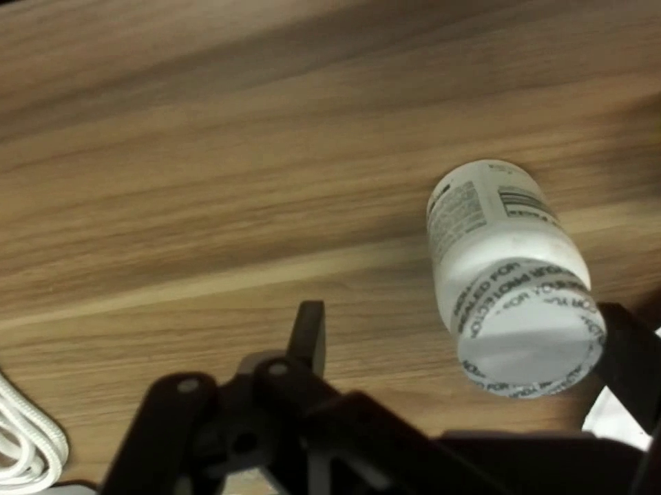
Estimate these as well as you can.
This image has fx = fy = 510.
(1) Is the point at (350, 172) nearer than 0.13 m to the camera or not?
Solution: Nope
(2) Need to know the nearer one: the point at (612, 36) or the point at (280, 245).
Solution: point at (612, 36)
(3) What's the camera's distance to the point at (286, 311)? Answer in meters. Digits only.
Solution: 0.243
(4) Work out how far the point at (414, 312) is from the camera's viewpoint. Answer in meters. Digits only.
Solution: 0.236
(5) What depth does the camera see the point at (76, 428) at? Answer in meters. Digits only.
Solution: 0.305
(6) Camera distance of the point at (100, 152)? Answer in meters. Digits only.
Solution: 0.212
